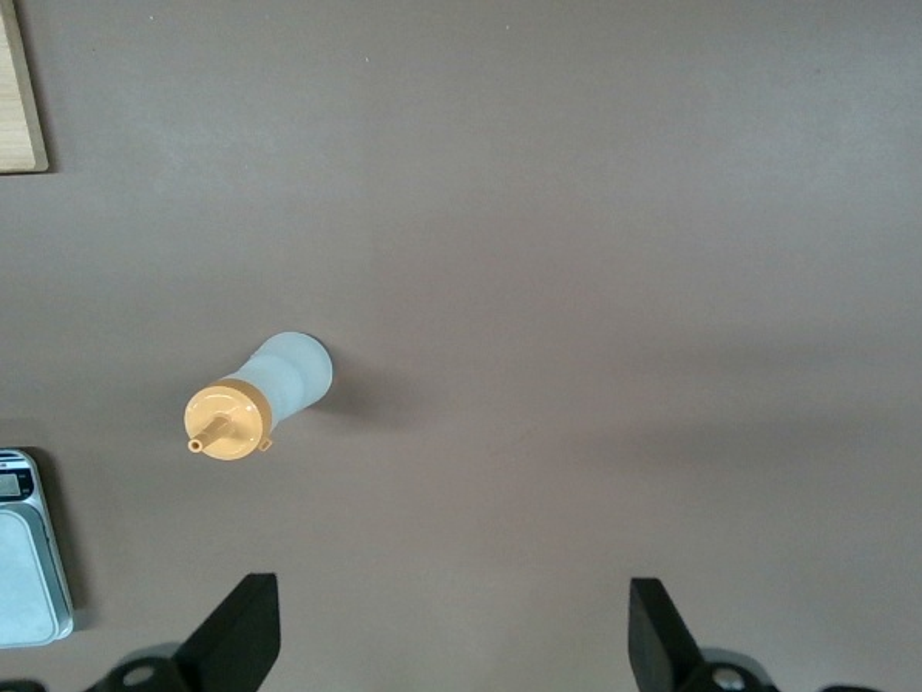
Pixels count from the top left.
**Lining up with the orange cap near (227, 417) — what's the left/right and up/down move for the gripper? Answer in millimetres. Use a full sentence.**
To line the gripper up with the orange cap near (227, 417), it should move 168 millimetres left and 3 millimetres up.

**how far do the fingers have to go forward to get to the orange cap near (227, 417)
Answer in millimetres. Use a full sentence.**
Along where the gripper points, the separation between its tips and the orange cap near (227, 417) is 238 millimetres.

